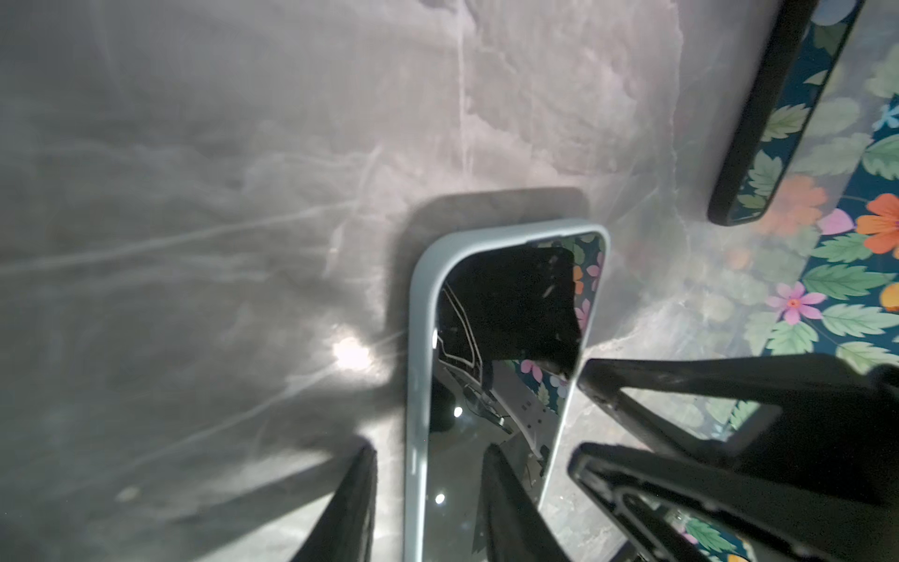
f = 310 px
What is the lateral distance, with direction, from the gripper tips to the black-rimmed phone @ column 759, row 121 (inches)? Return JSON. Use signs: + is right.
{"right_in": 6.5}
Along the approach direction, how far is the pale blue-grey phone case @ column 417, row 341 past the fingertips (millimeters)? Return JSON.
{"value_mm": 6}
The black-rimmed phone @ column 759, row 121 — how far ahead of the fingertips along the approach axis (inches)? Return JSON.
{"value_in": 4.2}
